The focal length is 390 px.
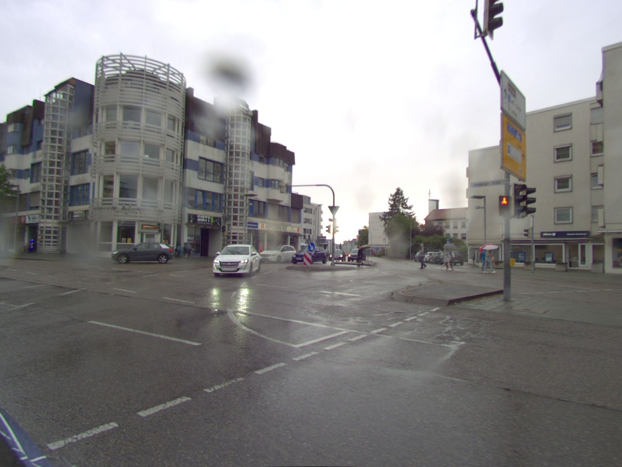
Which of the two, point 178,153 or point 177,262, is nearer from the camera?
point 177,262

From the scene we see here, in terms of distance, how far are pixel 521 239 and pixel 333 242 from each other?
20.8 meters

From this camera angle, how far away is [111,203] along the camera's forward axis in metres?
33.7

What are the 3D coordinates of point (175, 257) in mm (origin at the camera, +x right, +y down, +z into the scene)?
(-9888, 1694, 28315)

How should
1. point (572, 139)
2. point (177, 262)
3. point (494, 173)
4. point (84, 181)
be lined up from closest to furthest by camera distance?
point (177, 262) → point (572, 139) → point (84, 181) → point (494, 173)

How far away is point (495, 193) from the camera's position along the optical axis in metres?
47.9

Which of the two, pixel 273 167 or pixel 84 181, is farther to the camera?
pixel 273 167

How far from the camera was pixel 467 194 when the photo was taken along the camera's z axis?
50.8 metres

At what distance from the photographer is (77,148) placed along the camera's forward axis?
133ft

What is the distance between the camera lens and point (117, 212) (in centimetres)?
3356

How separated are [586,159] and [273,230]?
112 ft

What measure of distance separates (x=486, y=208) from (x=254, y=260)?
1534 inches

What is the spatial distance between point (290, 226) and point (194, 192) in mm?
15952

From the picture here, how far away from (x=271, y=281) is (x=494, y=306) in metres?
9.14

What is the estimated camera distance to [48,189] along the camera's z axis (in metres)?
39.9

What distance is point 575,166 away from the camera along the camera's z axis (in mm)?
33920

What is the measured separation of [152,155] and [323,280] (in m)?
28.4

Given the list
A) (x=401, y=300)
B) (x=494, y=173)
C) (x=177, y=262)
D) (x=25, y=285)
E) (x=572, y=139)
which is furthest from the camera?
(x=494, y=173)

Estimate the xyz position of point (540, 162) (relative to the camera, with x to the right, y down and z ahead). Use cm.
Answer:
(2142, -644, 3604)

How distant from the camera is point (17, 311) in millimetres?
8400

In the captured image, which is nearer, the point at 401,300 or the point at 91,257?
the point at 401,300

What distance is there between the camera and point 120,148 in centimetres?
3434

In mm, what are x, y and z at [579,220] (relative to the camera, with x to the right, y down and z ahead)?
(23340, -1070, 33485)
